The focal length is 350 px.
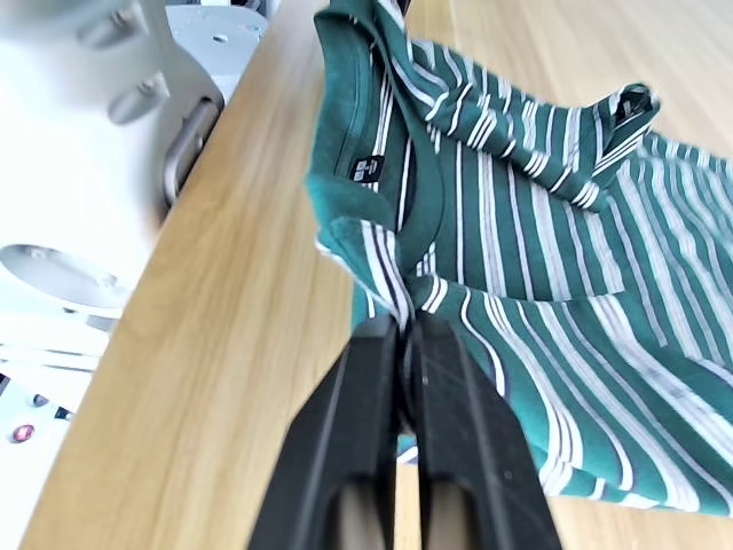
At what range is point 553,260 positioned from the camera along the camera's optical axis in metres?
0.20

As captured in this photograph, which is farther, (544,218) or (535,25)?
(535,25)

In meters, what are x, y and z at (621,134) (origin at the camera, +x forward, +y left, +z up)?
(0.246, -0.174, 0.112)

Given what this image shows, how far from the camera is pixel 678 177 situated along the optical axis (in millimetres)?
274

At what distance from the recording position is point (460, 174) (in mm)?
218

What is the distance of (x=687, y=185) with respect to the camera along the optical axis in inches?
10.69

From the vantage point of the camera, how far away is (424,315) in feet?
0.28

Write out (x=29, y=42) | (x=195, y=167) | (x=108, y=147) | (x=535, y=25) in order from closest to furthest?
1. (x=29, y=42)
2. (x=108, y=147)
3. (x=195, y=167)
4. (x=535, y=25)

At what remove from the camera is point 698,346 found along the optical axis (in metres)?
0.18

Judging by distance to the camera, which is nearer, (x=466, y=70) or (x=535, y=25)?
(x=466, y=70)

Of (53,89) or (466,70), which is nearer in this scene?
(53,89)

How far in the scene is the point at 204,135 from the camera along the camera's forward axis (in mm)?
196

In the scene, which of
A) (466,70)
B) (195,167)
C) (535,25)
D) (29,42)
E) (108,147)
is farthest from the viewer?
(535,25)

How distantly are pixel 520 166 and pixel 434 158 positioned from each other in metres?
0.07

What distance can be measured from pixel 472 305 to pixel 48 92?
175 mm

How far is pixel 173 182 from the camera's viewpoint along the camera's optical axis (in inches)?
6.66

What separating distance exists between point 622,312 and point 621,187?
11.8 centimetres

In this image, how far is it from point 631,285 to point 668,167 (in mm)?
150

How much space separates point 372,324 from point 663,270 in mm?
224

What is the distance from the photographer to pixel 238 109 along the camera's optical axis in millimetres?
213

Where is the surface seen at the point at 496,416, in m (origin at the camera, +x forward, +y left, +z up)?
(0.060, -0.021, -0.021)

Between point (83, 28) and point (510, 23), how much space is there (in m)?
0.42

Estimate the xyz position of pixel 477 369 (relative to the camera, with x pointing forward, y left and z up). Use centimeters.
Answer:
(6.9, -2.0, -1.5)
